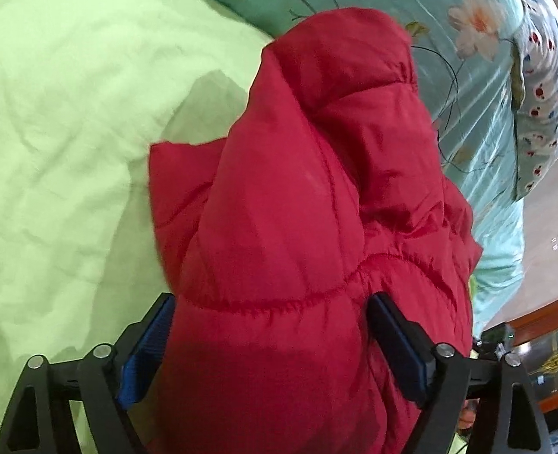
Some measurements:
Question: what is distance between pixel [398, 96] and the point at [308, 200]
Answer: 8.5 centimetres

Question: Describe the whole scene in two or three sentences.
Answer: A bunched-up red cloth with visible seams sits on a light green fabric surface, with black gripper jaws on either side of it at the bottom of the view. Behind it is more fabric, including a pale blue-green piece with a floral print and a white piece with a small pattern. Part of another dark gripper or device shows at the right edge.

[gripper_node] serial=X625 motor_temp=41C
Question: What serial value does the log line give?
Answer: The serial value is X625.

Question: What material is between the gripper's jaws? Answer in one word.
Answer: Fabric

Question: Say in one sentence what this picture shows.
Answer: A crumpled red piece of fabric, possibly a garment, lies on a pale green surface in front of two dark gripper jaws.

